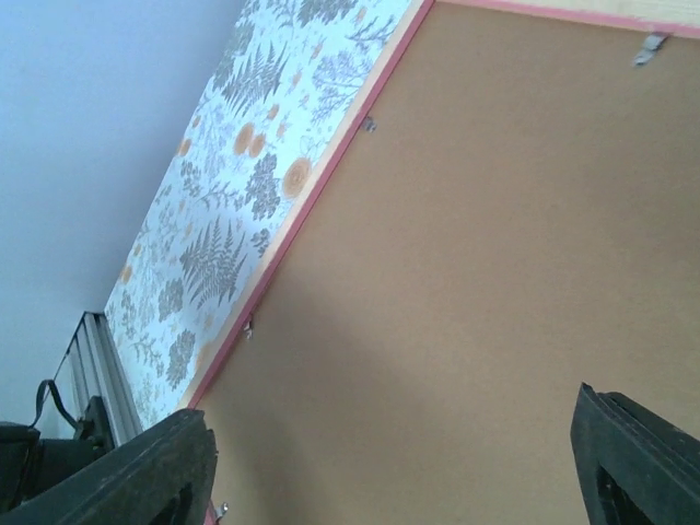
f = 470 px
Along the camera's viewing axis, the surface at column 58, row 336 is 78 centimeters out.
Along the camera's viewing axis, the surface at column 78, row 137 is 69 centimeters out.
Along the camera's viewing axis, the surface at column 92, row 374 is 68 centimeters out.
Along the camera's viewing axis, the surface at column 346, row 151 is 39 centimeters out.
